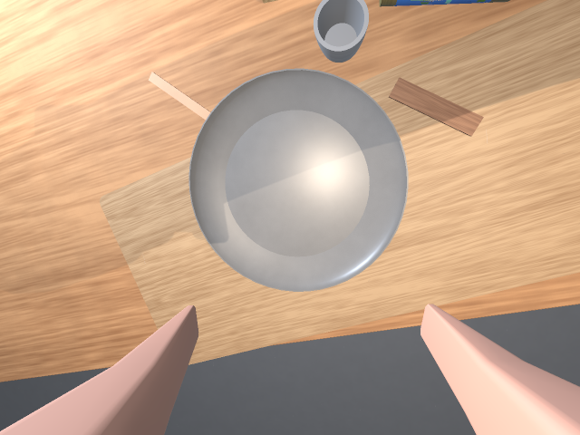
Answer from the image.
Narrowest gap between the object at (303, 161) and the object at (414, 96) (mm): 27
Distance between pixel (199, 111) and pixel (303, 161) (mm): 151
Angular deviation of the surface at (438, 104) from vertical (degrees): 90
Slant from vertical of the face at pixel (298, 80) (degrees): 57
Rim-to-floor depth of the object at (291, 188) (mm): 22
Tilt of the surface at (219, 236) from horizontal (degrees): 30
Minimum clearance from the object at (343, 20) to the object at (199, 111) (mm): 151
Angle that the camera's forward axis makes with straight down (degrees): 15
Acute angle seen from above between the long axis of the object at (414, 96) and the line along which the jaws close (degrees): 26
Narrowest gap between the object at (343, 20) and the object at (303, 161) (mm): 16
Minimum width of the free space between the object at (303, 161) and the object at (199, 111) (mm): 19
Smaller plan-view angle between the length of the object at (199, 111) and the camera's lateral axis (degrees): 34
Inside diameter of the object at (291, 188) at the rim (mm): 265
